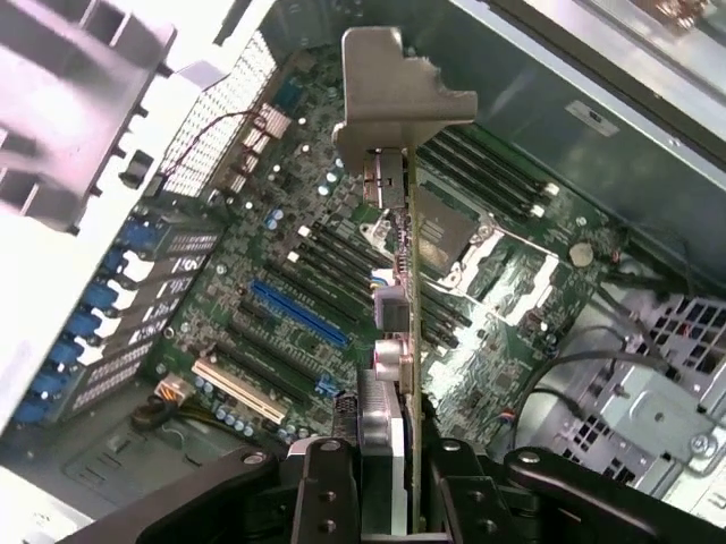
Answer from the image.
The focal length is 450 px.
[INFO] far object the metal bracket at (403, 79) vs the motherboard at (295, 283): the motherboard
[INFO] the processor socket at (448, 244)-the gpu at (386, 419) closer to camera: the gpu
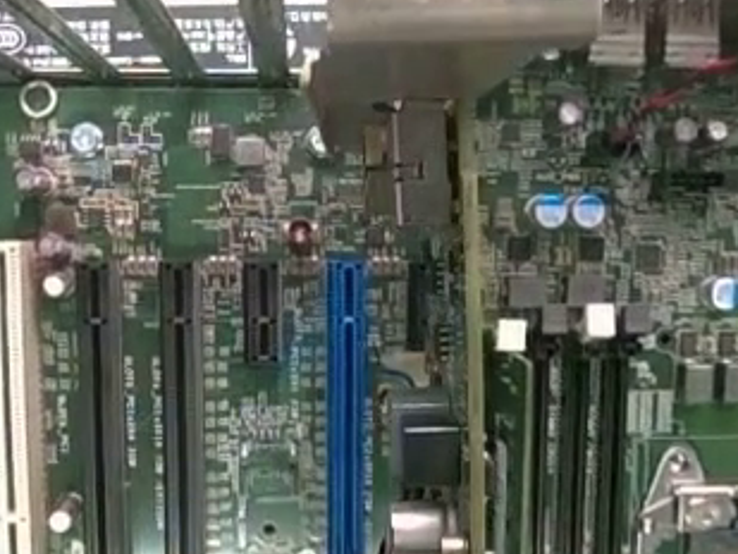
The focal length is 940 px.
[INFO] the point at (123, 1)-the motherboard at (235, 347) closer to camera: the point at (123, 1)
